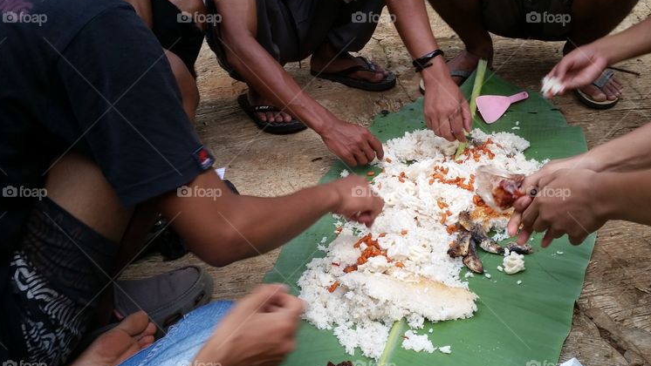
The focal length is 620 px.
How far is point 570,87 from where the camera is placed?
8.28ft

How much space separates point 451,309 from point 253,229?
0.78 meters

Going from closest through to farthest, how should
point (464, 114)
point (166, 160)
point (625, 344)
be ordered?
point (166, 160) < point (625, 344) < point (464, 114)

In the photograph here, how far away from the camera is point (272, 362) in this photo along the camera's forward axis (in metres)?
1.71

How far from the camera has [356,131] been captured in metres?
2.67

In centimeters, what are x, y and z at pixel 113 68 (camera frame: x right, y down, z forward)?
(-48, -26, 143)

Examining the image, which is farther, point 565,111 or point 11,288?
point 565,111

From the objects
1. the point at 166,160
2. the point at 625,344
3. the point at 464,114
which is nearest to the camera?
the point at 166,160

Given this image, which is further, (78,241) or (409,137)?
(409,137)

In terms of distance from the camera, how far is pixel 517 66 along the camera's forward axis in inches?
136

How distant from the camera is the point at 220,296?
2353mm

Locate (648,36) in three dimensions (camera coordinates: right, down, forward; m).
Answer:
(1.37, -0.62, 2.54)

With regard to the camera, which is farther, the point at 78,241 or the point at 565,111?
the point at 565,111

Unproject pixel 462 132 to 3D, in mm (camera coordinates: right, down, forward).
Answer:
(590, -217, 2646)

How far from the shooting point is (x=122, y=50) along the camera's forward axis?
144 cm

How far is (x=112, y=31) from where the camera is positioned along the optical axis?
56.7 inches

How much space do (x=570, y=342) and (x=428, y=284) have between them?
19.9 inches

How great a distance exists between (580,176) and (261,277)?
1236 millimetres

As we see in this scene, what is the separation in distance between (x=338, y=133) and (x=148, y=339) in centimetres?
114

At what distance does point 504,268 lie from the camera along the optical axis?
2.24m

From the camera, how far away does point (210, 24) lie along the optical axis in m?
3.01

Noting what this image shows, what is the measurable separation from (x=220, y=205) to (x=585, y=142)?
186 cm

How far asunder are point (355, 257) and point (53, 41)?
4.14ft
